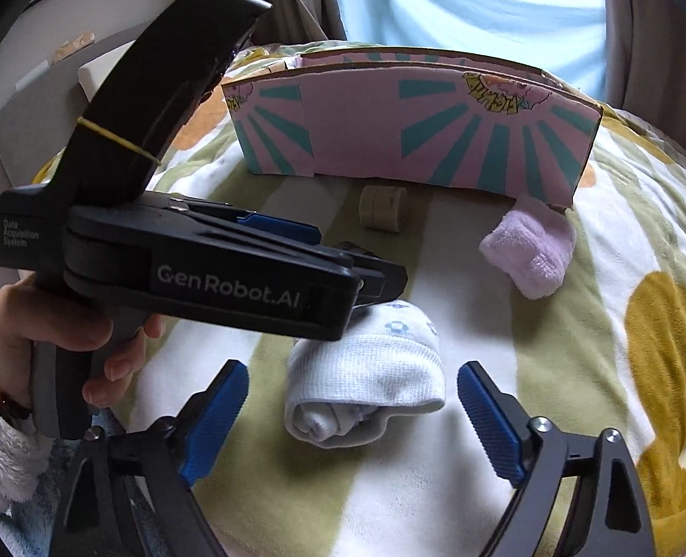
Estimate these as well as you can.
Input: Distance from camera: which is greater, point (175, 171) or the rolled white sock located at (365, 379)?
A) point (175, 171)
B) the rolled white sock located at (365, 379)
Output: A)
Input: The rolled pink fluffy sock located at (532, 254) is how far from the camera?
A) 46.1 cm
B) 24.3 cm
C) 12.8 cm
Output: C)
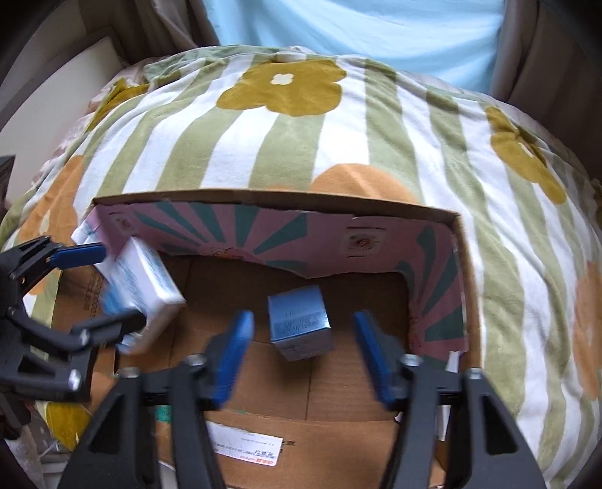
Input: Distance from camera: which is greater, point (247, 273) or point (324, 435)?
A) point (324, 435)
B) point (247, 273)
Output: B)
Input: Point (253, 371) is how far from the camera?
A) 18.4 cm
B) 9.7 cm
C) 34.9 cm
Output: A)
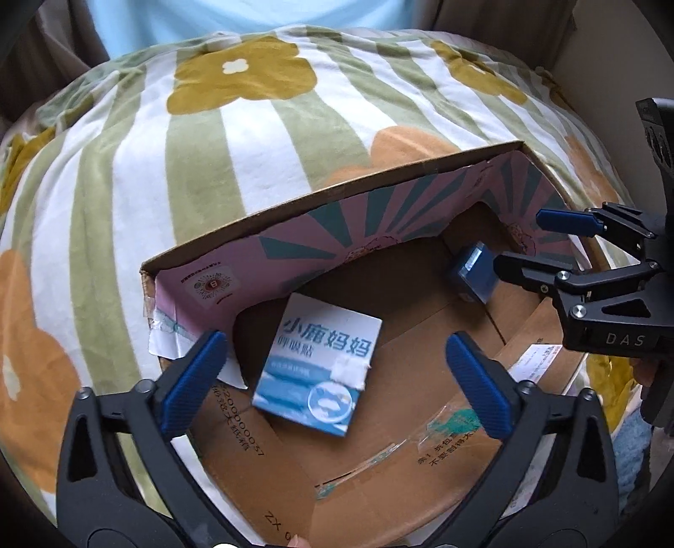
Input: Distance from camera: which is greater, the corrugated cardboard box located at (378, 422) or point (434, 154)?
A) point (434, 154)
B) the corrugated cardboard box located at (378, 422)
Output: A)
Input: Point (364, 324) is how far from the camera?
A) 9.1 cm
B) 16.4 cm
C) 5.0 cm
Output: B)
